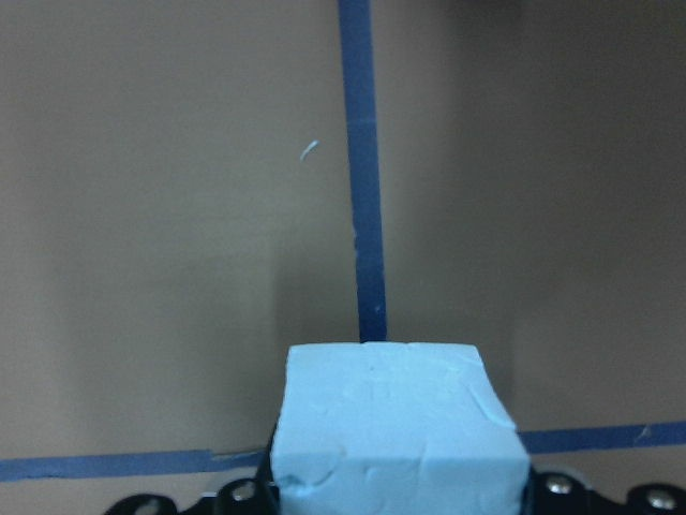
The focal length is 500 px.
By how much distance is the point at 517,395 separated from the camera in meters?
0.186

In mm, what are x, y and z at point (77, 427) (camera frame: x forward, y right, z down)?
(190, -103, 64)

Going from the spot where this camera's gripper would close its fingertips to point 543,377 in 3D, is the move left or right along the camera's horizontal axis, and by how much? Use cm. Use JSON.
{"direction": "right", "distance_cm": 6.1}

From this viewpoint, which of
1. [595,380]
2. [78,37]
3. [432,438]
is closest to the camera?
[432,438]

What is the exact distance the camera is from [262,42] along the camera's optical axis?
15.8 centimetres

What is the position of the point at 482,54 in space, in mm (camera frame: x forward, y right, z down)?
(158, 44, -65)

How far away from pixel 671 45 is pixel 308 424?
16.1 centimetres

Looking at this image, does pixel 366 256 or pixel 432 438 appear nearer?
pixel 432 438

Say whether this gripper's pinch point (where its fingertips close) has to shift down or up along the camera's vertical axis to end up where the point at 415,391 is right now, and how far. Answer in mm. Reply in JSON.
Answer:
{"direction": "up", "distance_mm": 22}

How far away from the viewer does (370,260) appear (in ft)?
0.572

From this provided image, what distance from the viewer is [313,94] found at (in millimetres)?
162

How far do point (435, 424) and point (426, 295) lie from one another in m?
0.062

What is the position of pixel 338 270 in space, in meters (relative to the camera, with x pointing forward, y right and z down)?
(0.175, -0.003, 0.004)

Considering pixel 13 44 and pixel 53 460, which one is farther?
pixel 53 460

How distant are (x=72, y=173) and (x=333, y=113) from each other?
0.091 meters

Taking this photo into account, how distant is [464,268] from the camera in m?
0.175

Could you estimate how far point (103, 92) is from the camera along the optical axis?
16.2cm

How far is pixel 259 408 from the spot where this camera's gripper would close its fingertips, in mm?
53

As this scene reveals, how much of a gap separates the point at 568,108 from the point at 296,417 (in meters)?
0.129

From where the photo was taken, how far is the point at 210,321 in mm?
180

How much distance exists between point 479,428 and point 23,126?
16.9 centimetres

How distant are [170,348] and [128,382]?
2.2 centimetres

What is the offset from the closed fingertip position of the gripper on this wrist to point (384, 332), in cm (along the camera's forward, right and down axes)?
(2.0, 0.2, -3.1)

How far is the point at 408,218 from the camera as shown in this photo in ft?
0.560

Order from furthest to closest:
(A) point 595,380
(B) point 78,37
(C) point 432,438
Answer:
1. (A) point 595,380
2. (B) point 78,37
3. (C) point 432,438

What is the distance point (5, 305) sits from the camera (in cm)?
17.9

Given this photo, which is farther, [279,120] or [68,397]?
[68,397]
